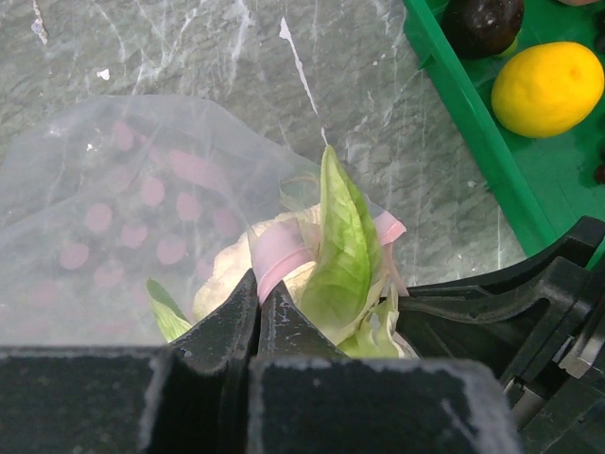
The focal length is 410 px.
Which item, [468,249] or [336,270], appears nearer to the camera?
[336,270]

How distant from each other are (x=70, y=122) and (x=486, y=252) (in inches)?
16.15

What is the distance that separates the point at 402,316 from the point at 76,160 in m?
0.325

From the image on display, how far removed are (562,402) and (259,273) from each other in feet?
0.398

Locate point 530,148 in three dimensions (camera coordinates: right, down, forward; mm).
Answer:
(213, -74, 391)

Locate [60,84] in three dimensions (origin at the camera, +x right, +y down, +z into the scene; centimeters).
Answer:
(-23.1, -13.6, 37.8)

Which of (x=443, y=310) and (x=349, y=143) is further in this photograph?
(x=349, y=143)

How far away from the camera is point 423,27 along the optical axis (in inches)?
13.14

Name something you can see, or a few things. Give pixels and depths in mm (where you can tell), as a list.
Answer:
- pale green-white lettuce [341, 256]: 175 mm
- clear zip-top bag [100, 237]

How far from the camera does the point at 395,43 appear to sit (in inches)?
15.49

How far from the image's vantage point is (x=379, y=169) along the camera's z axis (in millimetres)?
386

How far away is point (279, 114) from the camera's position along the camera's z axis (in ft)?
1.263

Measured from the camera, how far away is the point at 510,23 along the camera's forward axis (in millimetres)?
342

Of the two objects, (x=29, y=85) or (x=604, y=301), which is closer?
(x=604, y=301)

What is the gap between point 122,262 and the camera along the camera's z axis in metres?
0.371

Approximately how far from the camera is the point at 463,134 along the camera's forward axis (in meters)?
0.383

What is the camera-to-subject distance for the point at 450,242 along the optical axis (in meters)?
0.385

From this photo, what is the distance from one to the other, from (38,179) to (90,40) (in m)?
0.143
